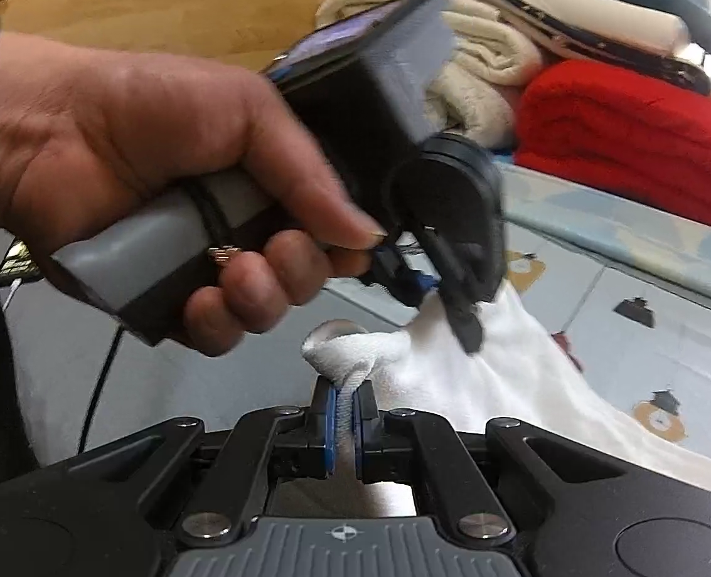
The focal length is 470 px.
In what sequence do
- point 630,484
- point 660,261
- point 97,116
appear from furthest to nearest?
1. point 660,261
2. point 97,116
3. point 630,484

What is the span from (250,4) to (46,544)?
1255mm

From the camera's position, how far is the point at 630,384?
1.315ft

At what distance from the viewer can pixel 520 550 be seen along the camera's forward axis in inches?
2.15

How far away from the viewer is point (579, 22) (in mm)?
795

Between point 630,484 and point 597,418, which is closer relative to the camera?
point 630,484

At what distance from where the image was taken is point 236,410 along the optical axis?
37.1 cm

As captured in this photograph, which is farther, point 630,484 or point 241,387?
point 241,387

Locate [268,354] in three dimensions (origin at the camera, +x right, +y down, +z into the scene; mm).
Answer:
(-81, 62, 434)

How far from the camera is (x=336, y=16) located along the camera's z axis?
3.708ft

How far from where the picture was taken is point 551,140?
0.87m

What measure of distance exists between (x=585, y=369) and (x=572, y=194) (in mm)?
505

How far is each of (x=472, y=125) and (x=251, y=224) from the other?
865 millimetres

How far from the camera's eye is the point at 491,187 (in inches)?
6.77

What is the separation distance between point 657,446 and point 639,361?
0.435ft

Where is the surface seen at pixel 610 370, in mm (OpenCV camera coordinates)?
(257, 83, 418)

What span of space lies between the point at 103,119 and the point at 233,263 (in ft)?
0.20

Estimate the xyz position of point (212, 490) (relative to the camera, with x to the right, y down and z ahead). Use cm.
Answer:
(-2.2, 3.2, 6.6)

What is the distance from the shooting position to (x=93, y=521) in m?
0.05

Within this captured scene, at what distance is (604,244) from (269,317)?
2.067 ft

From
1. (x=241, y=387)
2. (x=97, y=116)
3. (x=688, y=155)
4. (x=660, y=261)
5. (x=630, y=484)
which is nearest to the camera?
(x=630, y=484)

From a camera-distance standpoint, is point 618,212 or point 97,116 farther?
point 618,212

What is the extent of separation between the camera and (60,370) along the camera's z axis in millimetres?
394
